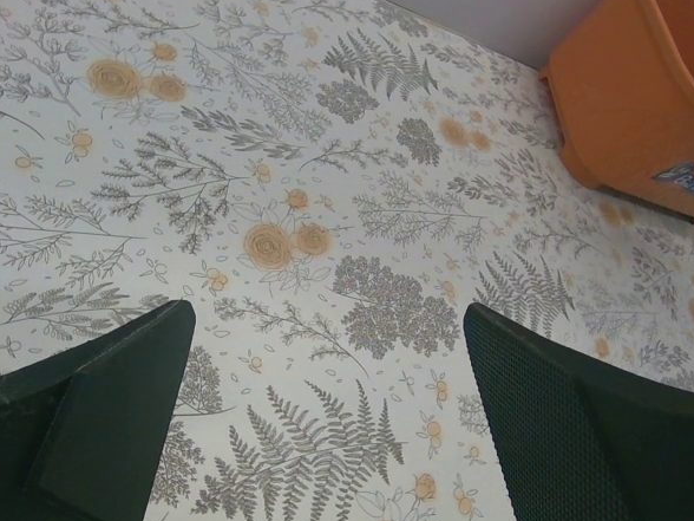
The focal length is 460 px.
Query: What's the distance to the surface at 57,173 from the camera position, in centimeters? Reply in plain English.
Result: From the viewpoint of this photo, the surface at 57,173 is 31.1 centimeters away.
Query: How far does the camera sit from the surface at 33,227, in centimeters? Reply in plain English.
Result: The range from the camera to the surface at 33,227 is 29.1 centimeters.
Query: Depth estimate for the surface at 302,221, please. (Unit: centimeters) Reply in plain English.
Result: The z-distance from the camera to the surface at 302,221 is 39.2 centimeters.
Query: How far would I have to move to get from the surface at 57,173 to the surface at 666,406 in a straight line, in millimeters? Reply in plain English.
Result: A string stretched from the surface at 57,173 to the surface at 666,406 would measure 356 millimeters.
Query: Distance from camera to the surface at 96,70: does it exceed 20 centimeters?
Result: yep
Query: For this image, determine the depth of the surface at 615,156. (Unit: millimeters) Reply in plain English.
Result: In camera coordinates, the surface at 615,156 has a depth of 570 millimeters.
